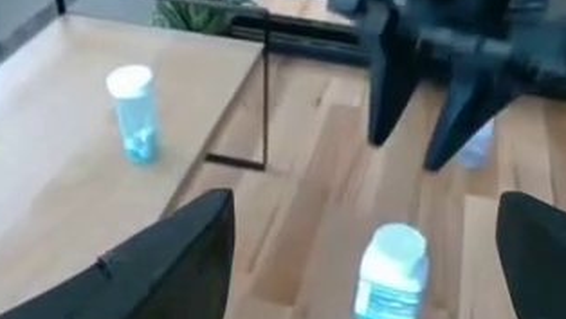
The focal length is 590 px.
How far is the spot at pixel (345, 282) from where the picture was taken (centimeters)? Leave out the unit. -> 50.0
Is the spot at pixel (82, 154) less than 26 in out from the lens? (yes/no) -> Yes.
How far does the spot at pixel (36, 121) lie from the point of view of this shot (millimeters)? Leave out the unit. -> 426
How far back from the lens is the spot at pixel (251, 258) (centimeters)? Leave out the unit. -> 52.1
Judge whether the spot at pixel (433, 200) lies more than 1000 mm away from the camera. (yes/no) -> No.
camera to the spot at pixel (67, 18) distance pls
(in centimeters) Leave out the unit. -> 53.6
